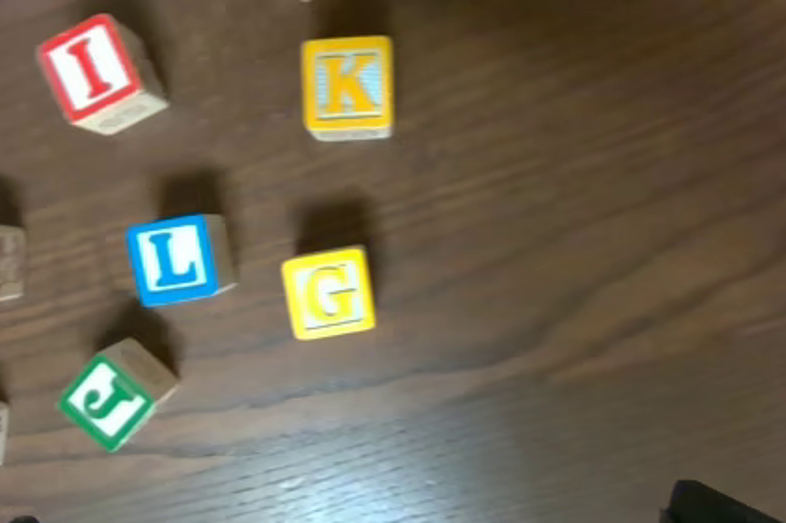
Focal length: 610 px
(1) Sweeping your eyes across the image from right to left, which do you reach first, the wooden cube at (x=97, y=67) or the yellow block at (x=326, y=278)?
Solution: the yellow block
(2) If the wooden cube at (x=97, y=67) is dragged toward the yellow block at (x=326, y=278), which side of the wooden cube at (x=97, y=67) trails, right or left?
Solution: left
